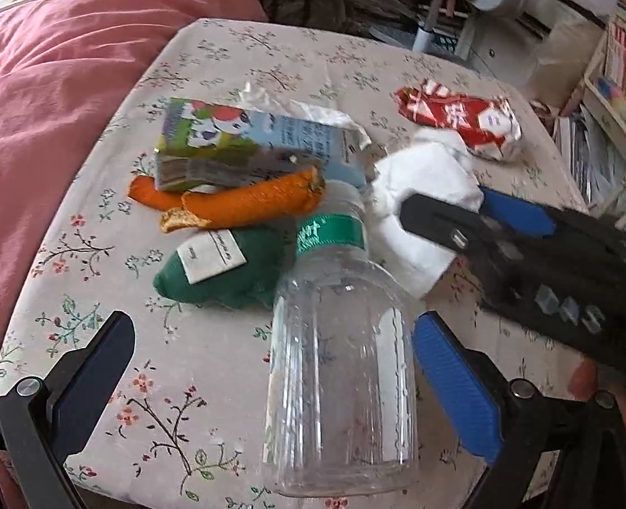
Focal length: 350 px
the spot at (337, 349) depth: 18cm
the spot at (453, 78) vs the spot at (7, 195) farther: the spot at (453, 78)
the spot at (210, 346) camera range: 17cm
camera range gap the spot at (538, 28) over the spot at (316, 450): 51cm
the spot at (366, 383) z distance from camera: 18cm
